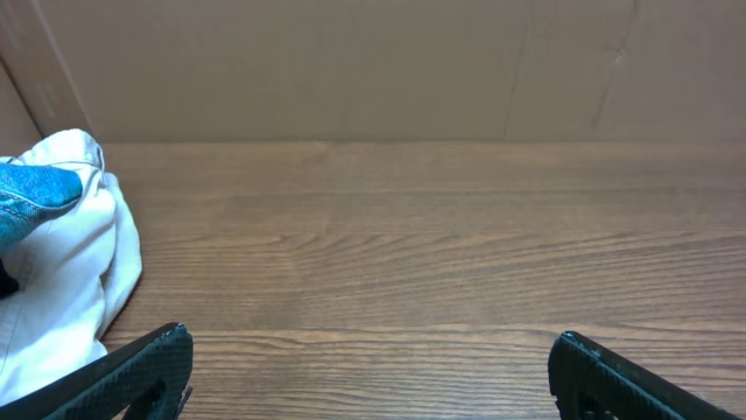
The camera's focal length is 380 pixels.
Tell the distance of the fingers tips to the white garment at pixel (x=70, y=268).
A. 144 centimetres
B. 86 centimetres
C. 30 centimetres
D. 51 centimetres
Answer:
C. 30 centimetres
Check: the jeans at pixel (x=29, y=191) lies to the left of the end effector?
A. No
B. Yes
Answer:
B. Yes
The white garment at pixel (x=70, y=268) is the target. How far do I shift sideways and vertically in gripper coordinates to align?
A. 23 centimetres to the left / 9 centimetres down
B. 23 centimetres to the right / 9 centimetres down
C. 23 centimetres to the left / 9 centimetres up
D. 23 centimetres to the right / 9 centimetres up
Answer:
A. 23 centimetres to the left / 9 centimetres down
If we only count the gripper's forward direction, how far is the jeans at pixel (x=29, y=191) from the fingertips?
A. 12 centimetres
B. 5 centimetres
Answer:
A. 12 centimetres
